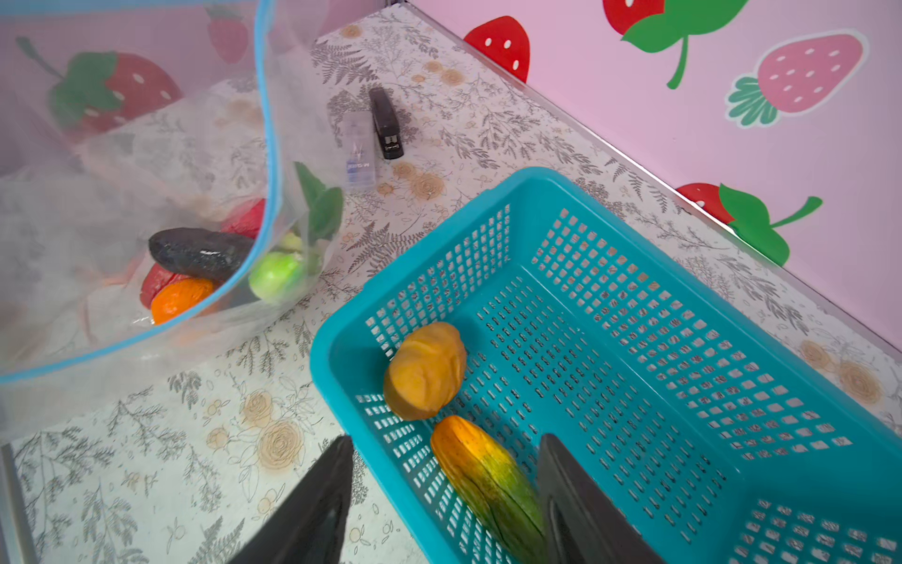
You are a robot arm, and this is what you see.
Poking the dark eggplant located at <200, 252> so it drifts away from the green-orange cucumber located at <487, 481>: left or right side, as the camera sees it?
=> Right
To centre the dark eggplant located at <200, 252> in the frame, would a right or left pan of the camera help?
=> Left
